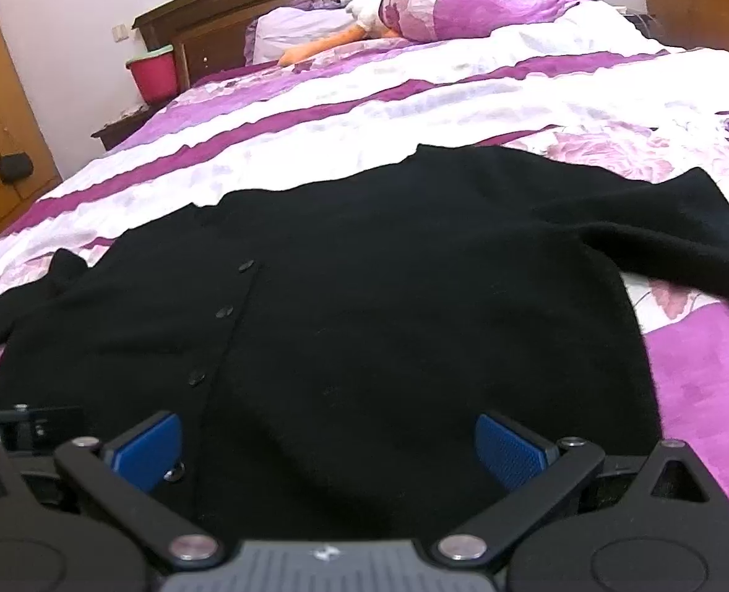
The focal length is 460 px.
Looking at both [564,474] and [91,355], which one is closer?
[564,474]

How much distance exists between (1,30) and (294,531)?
3.15 meters

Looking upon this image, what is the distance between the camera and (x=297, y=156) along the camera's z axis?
20.05 inches

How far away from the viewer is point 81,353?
0.951ft

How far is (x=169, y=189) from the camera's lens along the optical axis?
0.56m

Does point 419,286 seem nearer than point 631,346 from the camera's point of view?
No

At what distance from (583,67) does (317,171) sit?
0.46 metres

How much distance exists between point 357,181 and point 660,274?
0.28 meters

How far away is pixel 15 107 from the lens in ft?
6.37

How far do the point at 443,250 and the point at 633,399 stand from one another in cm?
14.8

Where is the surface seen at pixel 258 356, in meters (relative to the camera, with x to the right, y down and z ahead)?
(-0.057, 0.033, 0.244)

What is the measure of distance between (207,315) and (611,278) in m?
0.24

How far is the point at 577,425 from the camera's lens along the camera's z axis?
172 mm

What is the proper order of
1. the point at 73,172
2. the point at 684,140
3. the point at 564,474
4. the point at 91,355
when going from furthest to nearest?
the point at 73,172, the point at 684,140, the point at 91,355, the point at 564,474

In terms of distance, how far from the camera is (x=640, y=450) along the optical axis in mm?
150

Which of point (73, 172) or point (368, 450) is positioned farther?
point (73, 172)

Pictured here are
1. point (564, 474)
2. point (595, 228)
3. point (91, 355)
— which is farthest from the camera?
point (91, 355)

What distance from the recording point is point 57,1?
5.705ft

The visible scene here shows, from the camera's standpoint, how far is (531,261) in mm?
250

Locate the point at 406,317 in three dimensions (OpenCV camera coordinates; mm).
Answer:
(22, 11, 244)

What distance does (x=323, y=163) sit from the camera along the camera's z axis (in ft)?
1.57

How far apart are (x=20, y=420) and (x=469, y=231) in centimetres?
26.6

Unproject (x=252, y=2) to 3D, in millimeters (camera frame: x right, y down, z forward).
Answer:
(-505, -1404, 1824)
